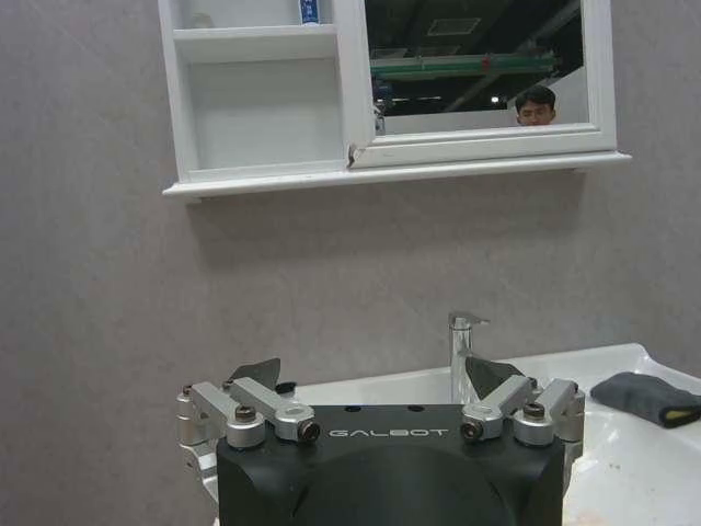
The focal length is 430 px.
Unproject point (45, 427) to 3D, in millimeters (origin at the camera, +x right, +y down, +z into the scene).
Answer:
(-491, 254, 680)

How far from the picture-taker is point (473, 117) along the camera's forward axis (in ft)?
2.406

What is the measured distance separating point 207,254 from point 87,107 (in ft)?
0.926

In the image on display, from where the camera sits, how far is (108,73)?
2.114 feet

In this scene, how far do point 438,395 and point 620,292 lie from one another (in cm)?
43.3

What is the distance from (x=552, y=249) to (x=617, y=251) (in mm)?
141

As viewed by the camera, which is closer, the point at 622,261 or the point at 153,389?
the point at 153,389

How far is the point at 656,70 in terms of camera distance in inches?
32.67

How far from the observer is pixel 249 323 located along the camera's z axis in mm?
745

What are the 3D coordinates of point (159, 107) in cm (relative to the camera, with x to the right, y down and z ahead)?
(-29.6, -24.7, 65.5)

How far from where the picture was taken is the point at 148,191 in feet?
2.210

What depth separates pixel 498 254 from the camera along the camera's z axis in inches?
32.69

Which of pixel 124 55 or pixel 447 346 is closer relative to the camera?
pixel 124 55

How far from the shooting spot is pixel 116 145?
0.660 metres

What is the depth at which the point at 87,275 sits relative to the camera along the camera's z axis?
678 millimetres

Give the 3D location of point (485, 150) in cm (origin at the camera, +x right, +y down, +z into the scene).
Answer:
(21.9, -19.5, 70.6)

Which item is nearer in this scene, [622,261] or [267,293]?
[267,293]

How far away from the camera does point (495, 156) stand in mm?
712

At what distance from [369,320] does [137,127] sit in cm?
50.2

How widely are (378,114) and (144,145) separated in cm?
37.4

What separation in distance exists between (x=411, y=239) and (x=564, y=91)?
37.1 centimetres
